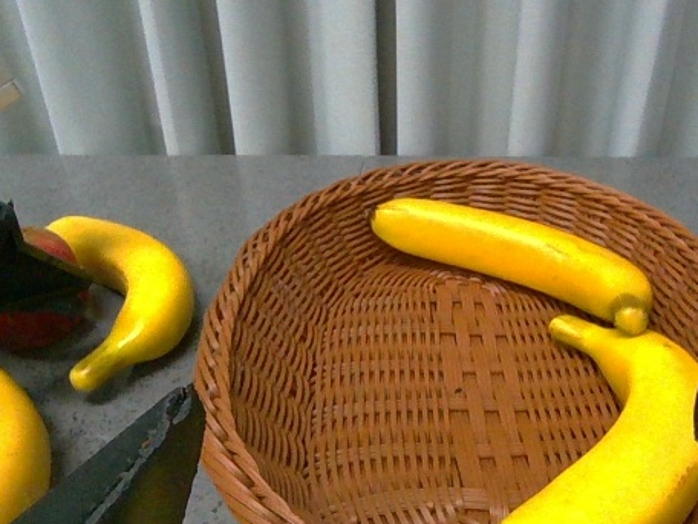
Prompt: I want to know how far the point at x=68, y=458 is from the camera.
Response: 298 mm

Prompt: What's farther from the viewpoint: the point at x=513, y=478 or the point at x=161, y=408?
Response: The point at x=513, y=478

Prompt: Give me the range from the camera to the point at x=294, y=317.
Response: 344 mm

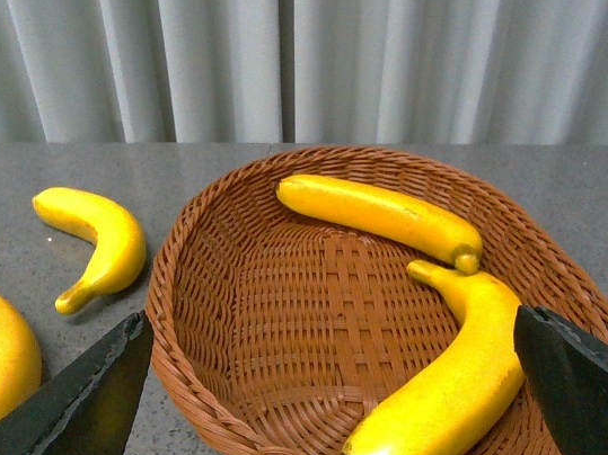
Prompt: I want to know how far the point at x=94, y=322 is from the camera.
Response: 320 mm

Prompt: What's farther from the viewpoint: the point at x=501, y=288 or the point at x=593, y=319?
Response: The point at x=501, y=288

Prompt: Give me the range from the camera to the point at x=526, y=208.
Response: 476 mm

